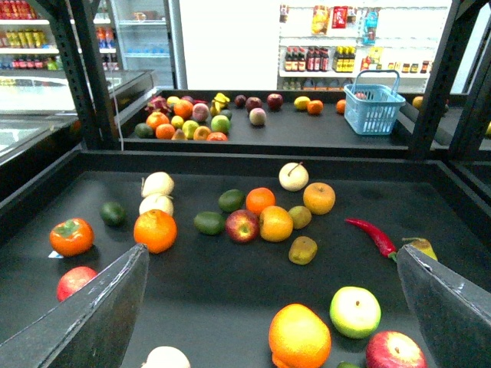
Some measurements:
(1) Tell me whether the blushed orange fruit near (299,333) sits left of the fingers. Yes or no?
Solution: no
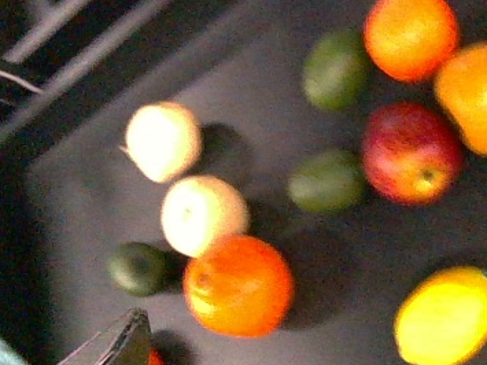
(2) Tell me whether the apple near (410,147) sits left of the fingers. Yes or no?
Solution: no
